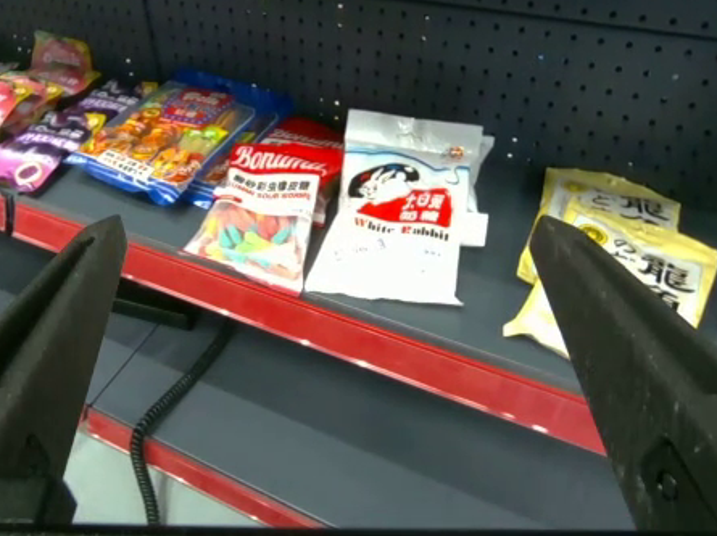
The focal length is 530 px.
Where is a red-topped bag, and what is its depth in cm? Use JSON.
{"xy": [256, 227], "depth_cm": 52.9}
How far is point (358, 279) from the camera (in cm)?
48.7
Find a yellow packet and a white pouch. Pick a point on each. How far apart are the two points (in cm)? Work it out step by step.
Yellow packet: pixel (664, 258), depth ≈ 48.8 cm
White pouch: pixel (389, 253), depth ≈ 49.3 cm
Difference in the image plane ≈ 25.4 cm
Depth difference = 49.3 - 48.8 = 0.5 cm
Straight-line distance = sqrt(difference in the image plane^2 + depth difference^2) = sqrt(25.4^2 + 0.5^2) = 25.4 cm
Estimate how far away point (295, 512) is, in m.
0.75
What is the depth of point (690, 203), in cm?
58.6
